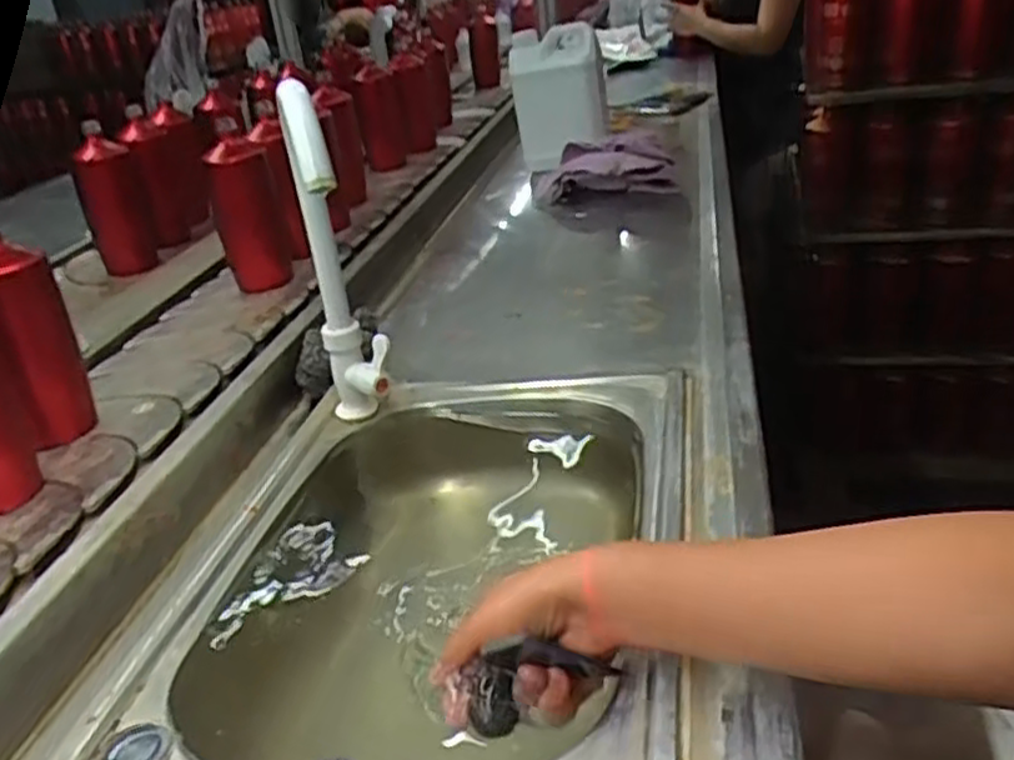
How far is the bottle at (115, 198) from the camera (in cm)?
127.4
